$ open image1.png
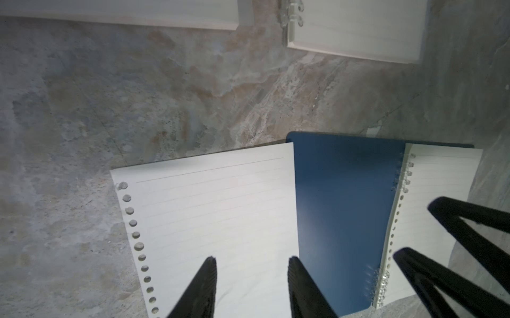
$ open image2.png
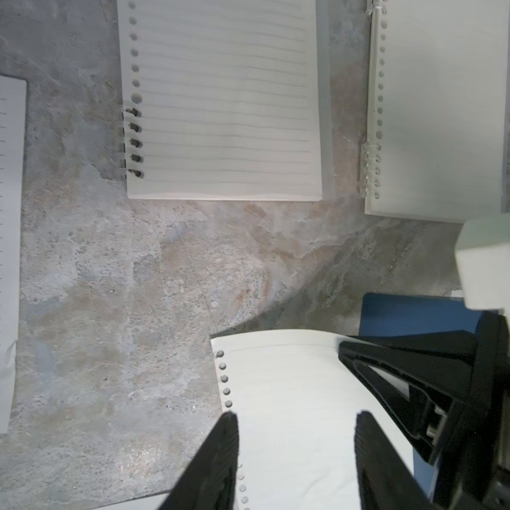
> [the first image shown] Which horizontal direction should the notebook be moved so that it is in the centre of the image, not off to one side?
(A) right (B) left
(B)
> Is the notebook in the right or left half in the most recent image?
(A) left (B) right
(B)
